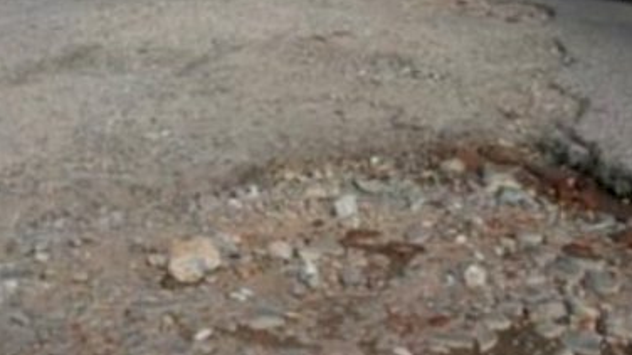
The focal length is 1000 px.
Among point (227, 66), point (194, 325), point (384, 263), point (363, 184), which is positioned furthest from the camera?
point (227, 66)

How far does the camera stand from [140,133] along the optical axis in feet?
10.8

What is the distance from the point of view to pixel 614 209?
8.95 ft

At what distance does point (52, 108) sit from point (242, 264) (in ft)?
5.46

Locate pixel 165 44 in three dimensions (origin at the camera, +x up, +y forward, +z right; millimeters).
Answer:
(670, 5048, -757)

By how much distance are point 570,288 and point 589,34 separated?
4649 mm

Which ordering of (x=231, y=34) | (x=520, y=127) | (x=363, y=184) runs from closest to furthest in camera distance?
(x=363, y=184) < (x=520, y=127) < (x=231, y=34)

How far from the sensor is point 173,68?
443 cm

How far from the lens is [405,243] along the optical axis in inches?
94.0

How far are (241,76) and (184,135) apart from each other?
103 cm

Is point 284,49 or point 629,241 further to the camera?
point 284,49

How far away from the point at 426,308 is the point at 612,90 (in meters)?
2.65

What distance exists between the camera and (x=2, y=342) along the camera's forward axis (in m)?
1.79

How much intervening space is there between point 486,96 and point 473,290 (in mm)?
2020

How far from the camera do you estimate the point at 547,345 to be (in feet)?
6.13

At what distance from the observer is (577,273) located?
7.28ft

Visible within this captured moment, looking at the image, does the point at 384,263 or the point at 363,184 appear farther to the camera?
the point at 363,184

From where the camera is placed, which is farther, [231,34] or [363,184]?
[231,34]

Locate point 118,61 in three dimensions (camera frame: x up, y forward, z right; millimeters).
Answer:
(528, 4563, -898)

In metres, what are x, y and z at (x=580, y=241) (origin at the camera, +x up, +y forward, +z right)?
(-0.16, 2.44, 0.65)

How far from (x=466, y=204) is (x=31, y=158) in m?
1.29

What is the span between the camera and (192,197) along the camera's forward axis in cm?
265

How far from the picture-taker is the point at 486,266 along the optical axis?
7.35 feet
